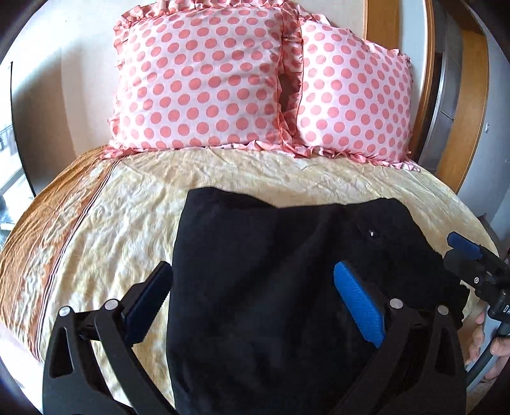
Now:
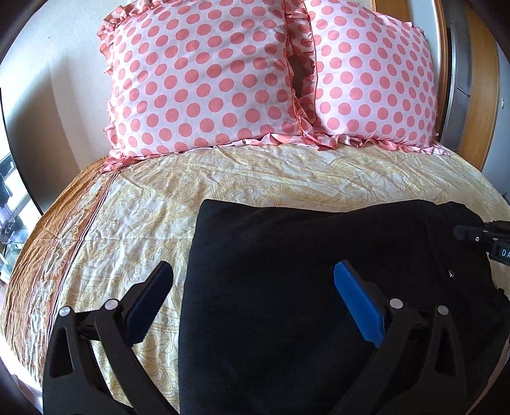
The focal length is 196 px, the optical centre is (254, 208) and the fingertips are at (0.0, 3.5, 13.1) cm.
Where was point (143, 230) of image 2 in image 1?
[146, 206]
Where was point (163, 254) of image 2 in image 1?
[163, 224]
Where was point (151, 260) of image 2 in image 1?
[153, 228]
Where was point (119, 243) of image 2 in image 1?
[123, 215]
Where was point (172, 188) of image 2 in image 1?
[170, 176]
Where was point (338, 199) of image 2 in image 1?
[305, 195]
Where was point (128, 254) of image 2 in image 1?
[132, 224]
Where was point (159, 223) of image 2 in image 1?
[159, 202]
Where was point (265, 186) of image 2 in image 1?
[247, 181]
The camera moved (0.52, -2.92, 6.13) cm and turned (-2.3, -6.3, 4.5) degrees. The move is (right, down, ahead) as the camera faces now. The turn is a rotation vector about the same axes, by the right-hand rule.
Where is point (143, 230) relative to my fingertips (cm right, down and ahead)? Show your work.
Match in image 1: (146, 206)
Lens distortion: noticeable, but triangulation still works here
Corrected for the turn = (146, 206) rotated by (2.3, 6.3, -4.5) degrees = (172, 206)
Disparity in x = 172 - 143 = 29 px
Pixels from centre = 172 - 254 = -82 px
Depth = (focal length * move right - pixels from centre * move ahead) / disparity = (196 * 0.52 - (-82) * 6.13) / 29 = (101.92 - (-502.66)) / 29 = 604.58 / 29 = 20.8 cm
Right of the camera: about -13.3 cm
Down from the camera: about 2.7 cm
Offset = (right, down, depth) - fingertips = (-13.3, 2.7, 20.8) - (0.0, 3.5, 13.1) = (-13.3, -0.8, 7.7) cm
Would closing now pinch that exact spot? no
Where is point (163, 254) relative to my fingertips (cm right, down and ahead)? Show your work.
Match in image 1: (163, 224)
Lens distortion: too large to triangulate
Depth by eye: about 18.5 cm
Right of the camera: about -9.5 cm
Down from the camera: about 4.8 cm
Offset = (right, down, depth) - fingertips = (-9.5, 4.8, 18.5) - (0.0, 3.5, 13.1) = (-9.5, 1.3, 5.4) cm
Would closing now pinch that exact spot? no
